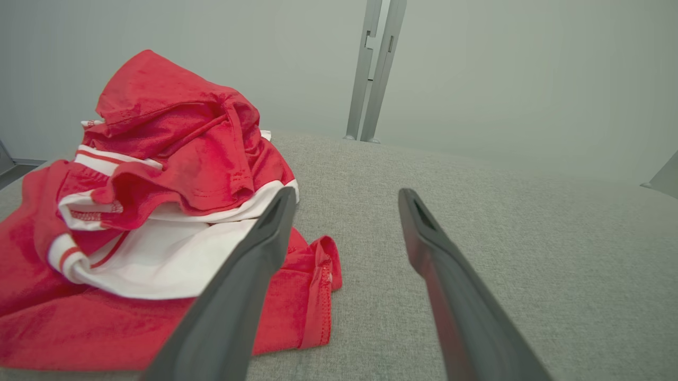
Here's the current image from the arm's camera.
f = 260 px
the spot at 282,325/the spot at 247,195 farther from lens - The spot at 247,195.
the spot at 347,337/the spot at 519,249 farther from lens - The spot at 519,249.
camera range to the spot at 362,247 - 24 cm.
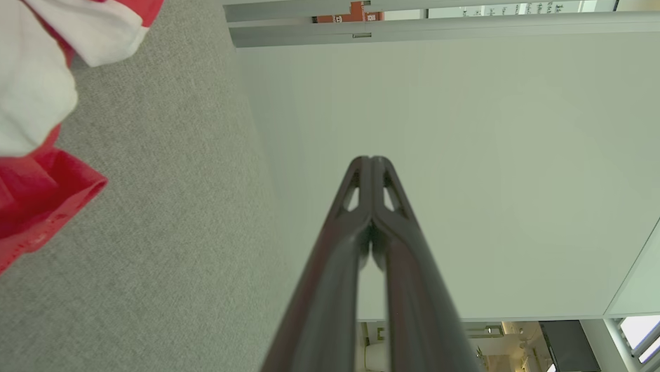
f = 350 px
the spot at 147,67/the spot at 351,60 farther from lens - The spot at 351,60.
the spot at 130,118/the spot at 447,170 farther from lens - The spot at 447,170.
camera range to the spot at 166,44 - 23 cm.
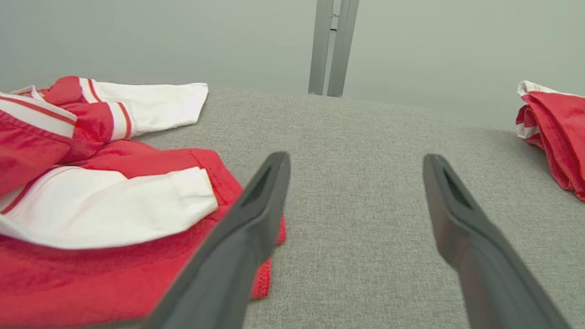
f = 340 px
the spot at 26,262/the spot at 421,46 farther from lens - The spot at 421,46.
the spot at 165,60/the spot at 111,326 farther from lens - The spot at 165,60.
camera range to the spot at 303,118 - 39 cm.
